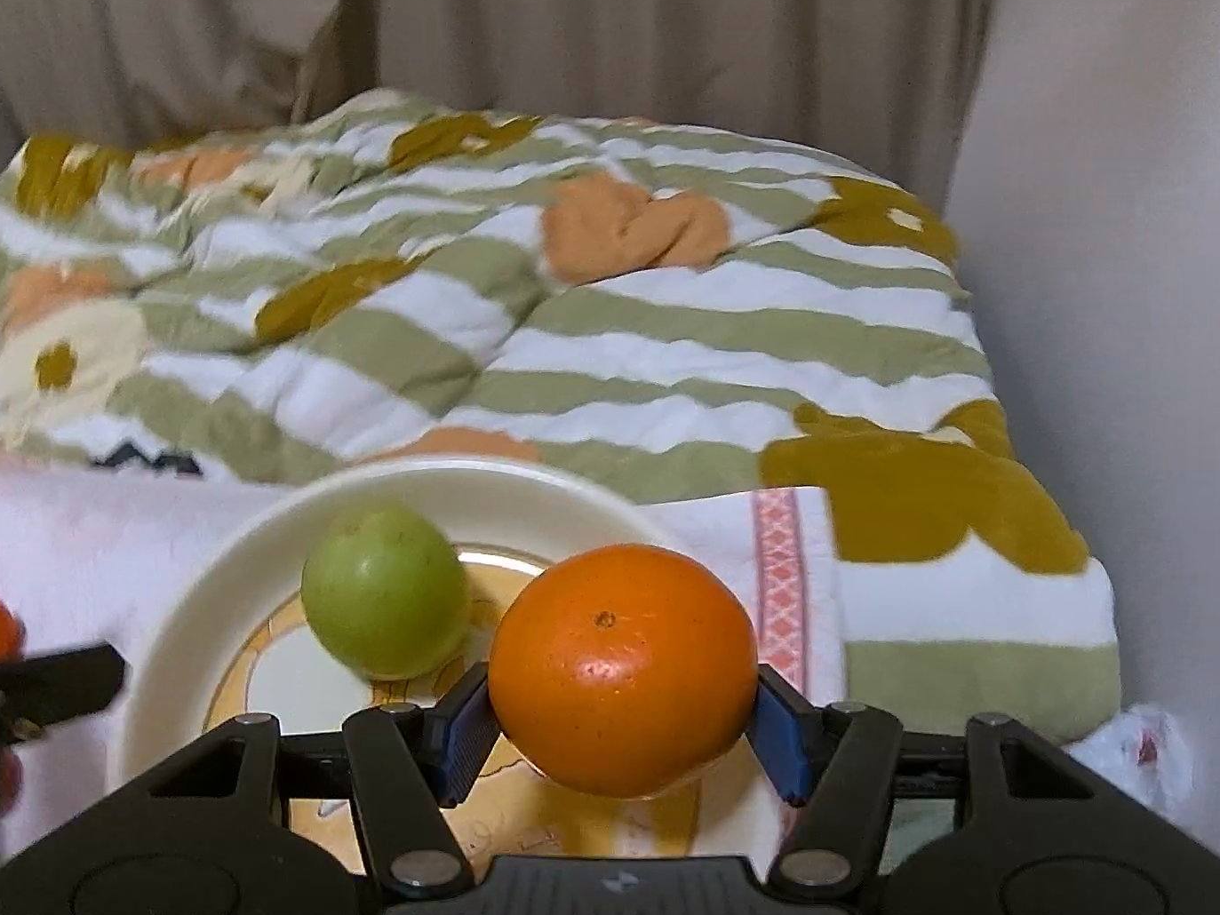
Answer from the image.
### If a portrait-mode effect kept the foreground crisp and blurred the background, which of the small orange fruit seen at x=625, y=656 or the green apple would end up sharper?
the small orange fruit

### Which way in the image would the green apple need to slide to cover the small orange fruit seen at x=625, y=656, right or left?
right

### To make the green apple as far from the camera as the small orange fruit seen at x=625, y=656, which way would the green apple need to move, away from the camera or toward the camera?
toward the camera

### Suppose each object is pasted where the other one was. Is the green apple now to the right or left of the small orange fruit seen at x=625, y=656?
right

### Suppose you stand behind the camera facing the same way. Which shoulder, left or right, is the plate seen at x=235, y=648 closer to?
left

